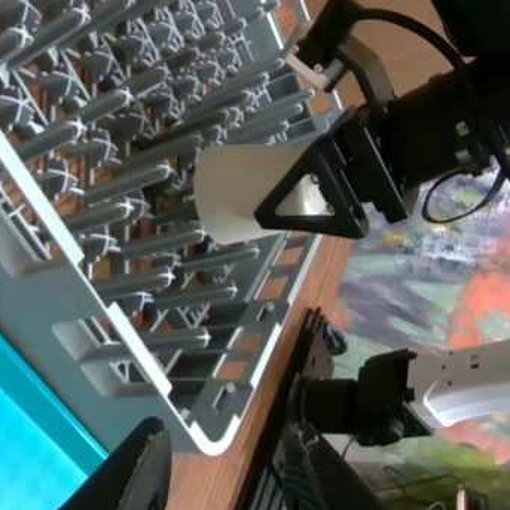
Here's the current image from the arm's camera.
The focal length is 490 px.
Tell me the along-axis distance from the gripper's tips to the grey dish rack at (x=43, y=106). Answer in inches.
about 11.7 in
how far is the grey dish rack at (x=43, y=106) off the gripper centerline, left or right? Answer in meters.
0.135 m left
